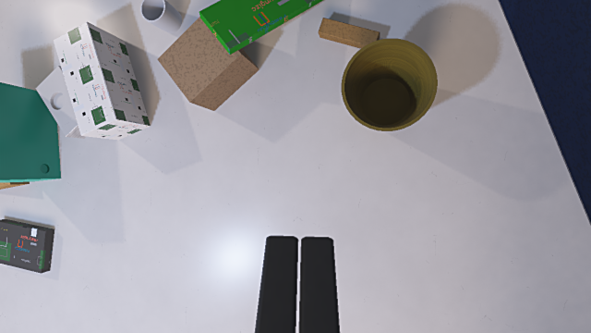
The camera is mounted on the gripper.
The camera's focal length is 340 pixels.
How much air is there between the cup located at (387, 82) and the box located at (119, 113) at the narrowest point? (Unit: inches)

10.4 inches

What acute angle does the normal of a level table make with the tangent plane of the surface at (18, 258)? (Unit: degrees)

90 degrees

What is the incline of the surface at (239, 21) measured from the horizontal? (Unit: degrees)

25 degrees

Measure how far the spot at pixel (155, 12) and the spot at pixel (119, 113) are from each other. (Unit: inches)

5.6 inches

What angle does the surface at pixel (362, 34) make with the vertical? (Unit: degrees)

90 degrees

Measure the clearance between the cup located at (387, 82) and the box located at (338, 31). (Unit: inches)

1.1 inches

